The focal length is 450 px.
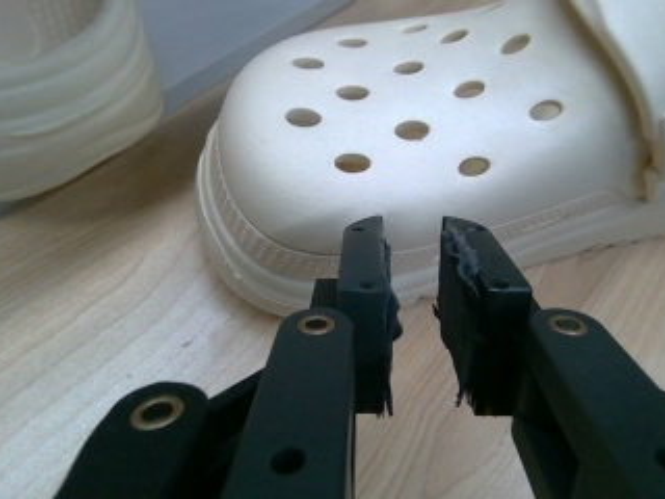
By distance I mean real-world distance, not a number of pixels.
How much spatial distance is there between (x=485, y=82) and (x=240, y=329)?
0.115m

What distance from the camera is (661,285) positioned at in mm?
205

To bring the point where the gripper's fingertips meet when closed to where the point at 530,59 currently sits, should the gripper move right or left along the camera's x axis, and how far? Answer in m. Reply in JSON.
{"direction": "right", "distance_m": 0.042}

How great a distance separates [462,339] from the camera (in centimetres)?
8.0

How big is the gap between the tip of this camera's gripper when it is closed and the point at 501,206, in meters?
0.040

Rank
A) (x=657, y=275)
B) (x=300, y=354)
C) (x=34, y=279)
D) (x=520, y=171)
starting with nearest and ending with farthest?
(x=300, y=354) → (x=520, y=171) → (x=34, y=279) → (x=657, y=275)

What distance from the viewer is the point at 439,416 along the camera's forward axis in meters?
0.162

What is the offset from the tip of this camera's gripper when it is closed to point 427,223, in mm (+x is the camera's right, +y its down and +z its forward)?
(6, -9, 7)

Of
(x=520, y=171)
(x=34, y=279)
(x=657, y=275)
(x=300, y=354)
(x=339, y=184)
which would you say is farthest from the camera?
(x=657, y=275)

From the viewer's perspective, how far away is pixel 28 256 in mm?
163

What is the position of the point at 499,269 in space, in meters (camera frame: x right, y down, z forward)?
(0.029, 0.003, 0.076)

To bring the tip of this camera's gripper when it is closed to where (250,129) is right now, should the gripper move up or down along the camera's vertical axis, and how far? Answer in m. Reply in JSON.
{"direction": "up", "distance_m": 0.030}

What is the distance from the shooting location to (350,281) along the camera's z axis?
77mm

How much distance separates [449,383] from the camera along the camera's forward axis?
0.551ft

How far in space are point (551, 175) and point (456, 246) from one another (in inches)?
2.83

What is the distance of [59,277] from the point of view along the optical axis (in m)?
0.162

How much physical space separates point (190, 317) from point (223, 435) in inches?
4.13

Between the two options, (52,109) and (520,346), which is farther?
(52,109)

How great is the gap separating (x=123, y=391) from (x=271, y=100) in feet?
0.341

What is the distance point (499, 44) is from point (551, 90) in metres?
0.021

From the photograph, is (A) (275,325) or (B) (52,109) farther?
(A) (275,325)

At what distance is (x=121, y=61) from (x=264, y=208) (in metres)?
0.073

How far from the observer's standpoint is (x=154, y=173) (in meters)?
0.185

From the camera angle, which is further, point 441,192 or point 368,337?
point 441,192

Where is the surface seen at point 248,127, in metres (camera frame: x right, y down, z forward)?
(-0.020, -0.029, 0.108)

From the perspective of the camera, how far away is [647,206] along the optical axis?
0.171 metres

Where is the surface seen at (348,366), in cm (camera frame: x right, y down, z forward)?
(0.2, 1.6, 6.2)
